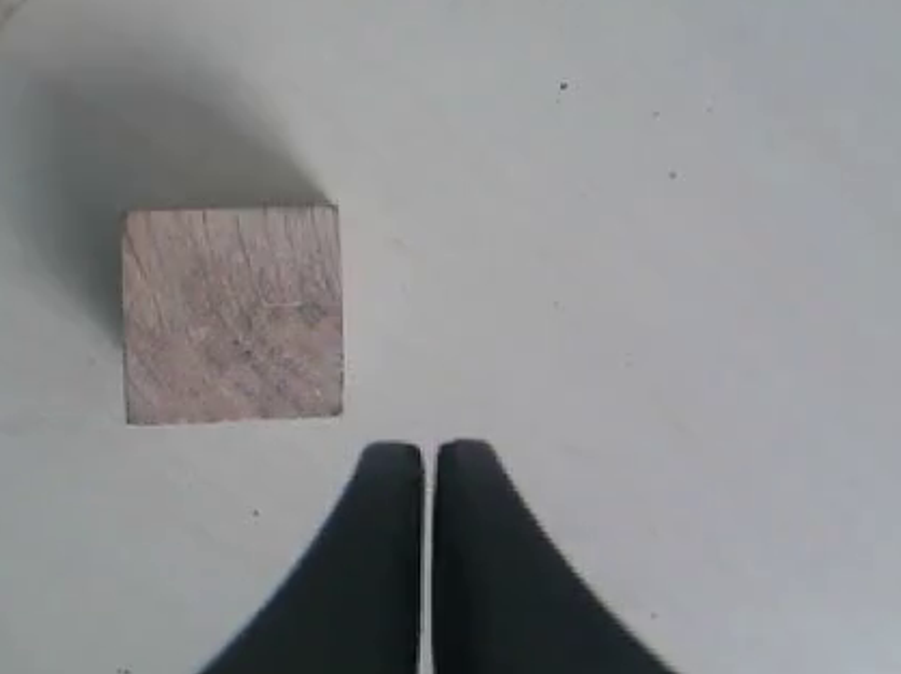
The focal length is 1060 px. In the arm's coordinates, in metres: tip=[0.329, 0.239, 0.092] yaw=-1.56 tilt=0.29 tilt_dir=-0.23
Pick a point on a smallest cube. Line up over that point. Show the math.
Smallest cube: at (236, 311)
Where the gripper would land: (376, 331)
Error right in the picture ≈ -0.026 m
Error up in the picture ≈ 0.011 m
Picture right, in the arm's axes = (cos(yaw), sin(yaw)) = (cos(-1.56), sin(-1.56)) = (0.011, -1.000)
Picture up, in the arm's axes = (-sin(yaw), cos(yaw)) = (1.000, 0.011)
Move = error right * picture right + error up * picture up = -0.026 * (0.011, -1.000) + 0.011 * (1.000, 0.011) = (0.011, 0.026) m
Goal = tip + move = (0.329, 0.239) + (0.011, 0.026) = (0.340, 0.265) m
Distance to move = sqrt(0.011^2 + 0.026^2) = 0.028 m
Lined up to begin with (within 0.02 m)? 0.028 >= 0.02, so no
